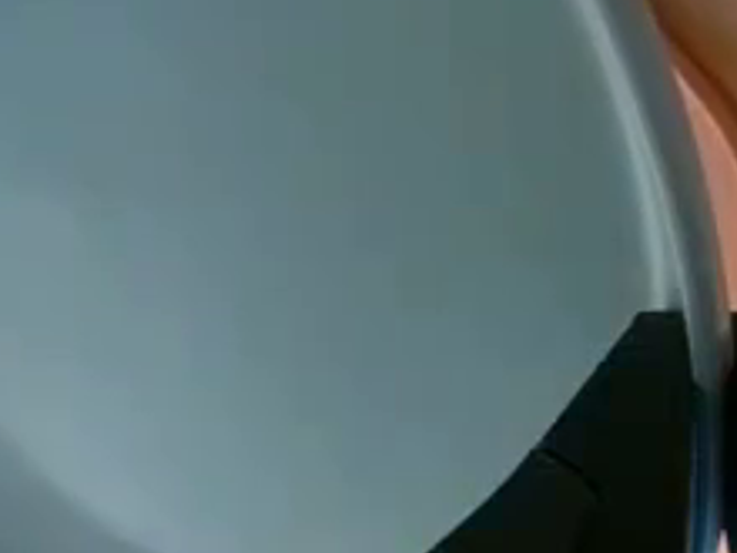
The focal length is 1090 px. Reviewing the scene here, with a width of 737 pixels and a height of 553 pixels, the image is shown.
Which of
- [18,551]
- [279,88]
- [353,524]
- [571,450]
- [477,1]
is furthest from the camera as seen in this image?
[18,551]

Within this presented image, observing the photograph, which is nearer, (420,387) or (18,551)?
(420,387)

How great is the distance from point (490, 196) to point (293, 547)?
0.227 feet

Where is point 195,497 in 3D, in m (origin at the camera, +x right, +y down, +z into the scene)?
(-0.024, 0.032, 0.172)

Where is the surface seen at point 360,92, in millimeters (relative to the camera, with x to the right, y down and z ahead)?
(-1, -20, 122)

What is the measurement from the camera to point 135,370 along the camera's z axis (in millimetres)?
170

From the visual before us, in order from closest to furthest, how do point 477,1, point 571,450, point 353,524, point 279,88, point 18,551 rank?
point 571,450 → point 477,1 → point 279,88 → point 353,524 → point 18,551

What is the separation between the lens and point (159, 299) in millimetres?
161

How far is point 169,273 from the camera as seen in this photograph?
158 millimetres

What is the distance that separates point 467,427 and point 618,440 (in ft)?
0.184

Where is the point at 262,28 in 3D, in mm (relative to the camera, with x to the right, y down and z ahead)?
(-12, -28, 127)

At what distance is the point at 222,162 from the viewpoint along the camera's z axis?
14.2 cm

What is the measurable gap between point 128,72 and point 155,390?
0.049 metres

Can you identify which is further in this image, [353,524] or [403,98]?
[353,524]

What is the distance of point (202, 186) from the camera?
146 millimetres

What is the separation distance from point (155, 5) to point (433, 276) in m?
0.047

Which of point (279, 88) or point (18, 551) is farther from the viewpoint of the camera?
point (18, 551)

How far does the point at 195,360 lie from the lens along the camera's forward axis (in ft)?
0.530

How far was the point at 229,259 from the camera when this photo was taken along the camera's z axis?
5.87 inches

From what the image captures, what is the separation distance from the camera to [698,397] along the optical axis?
0.086 metres

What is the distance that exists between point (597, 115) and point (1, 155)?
98 mm

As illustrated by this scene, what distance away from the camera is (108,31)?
0.472 ft
